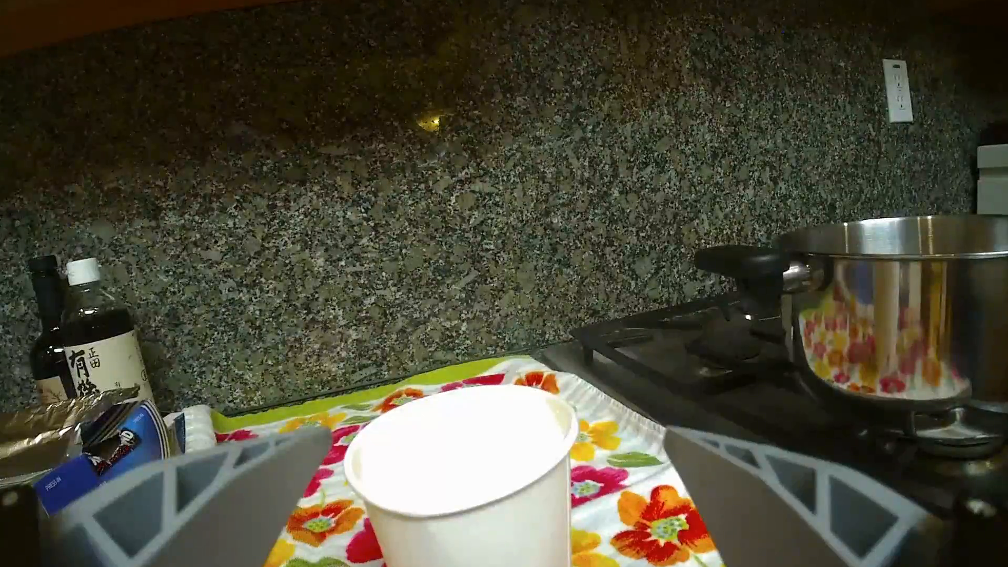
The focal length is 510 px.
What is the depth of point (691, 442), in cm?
9.7
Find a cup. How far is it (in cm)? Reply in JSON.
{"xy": [472, 560], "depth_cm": 14.8}
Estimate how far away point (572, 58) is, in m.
0.63
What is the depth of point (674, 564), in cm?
24.5
